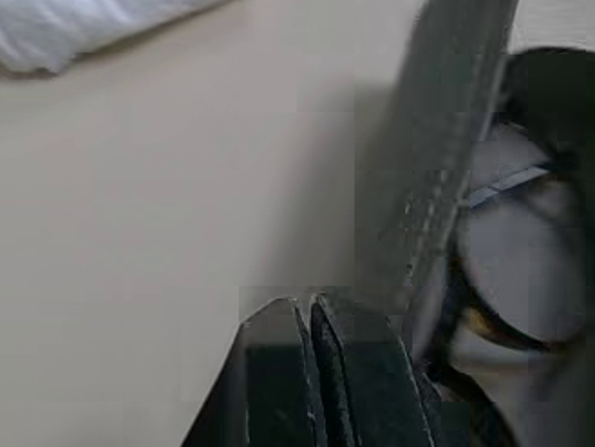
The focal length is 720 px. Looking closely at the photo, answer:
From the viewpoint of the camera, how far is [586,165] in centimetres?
18.0

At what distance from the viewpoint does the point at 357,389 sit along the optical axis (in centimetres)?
6.8

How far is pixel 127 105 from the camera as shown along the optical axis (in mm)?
189

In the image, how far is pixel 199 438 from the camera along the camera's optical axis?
6.9 centimetres

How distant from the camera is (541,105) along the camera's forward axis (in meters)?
0.184

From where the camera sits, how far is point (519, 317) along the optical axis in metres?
0.164

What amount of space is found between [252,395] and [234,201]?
0.111 metres

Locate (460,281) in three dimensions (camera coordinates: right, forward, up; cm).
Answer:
(3.7, 16.5, -1.3)

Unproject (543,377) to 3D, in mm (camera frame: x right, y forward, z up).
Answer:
(53, 158, -34)

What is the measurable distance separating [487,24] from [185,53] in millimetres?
93

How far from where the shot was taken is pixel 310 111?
191 millimetres

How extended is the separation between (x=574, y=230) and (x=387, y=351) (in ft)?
0.381

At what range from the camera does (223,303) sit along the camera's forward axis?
0.532ft

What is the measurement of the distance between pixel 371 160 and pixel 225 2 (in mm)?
67

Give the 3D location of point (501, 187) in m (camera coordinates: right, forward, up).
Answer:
(0.050, 0.180, 0.009)

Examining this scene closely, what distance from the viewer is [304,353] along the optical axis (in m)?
0.075
